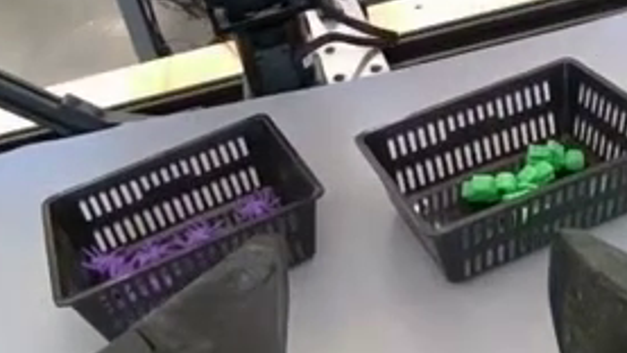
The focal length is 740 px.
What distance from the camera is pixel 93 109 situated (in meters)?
0.60

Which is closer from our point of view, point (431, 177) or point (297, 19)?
point (431, 177)

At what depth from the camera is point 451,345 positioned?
374mm

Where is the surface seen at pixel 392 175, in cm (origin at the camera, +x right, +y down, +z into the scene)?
(5.1, -0.1, 46.1)

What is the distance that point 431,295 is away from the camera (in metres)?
0.41

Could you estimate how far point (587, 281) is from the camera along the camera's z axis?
0.09 meters

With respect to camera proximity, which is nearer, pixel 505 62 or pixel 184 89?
pixel 505 62

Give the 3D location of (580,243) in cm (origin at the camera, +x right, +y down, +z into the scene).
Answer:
(3.6, 0.9, 9.7)

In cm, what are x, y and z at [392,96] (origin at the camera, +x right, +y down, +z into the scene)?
(6.3, -6.4, 57.3)

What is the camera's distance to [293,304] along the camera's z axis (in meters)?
0.42

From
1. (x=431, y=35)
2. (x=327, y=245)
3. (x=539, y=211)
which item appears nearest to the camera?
(x=539, y=211)

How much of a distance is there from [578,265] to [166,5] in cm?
206.0

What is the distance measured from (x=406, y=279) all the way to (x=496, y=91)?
13.6 centimetres

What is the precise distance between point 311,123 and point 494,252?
21.3 centimetres

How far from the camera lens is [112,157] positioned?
578 mm

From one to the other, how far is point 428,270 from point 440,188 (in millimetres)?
68

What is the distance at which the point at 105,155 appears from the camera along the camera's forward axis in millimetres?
583

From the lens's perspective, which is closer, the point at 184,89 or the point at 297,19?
the point at 297,19

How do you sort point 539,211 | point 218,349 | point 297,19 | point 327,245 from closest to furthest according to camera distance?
point 218,349 → point 539,211 → point 327,245 → point 297,19

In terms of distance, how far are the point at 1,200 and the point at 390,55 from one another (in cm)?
33.4

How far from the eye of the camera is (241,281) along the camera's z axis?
8.6 cm

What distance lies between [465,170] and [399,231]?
6.3cm

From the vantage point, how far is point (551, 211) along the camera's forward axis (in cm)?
39.0
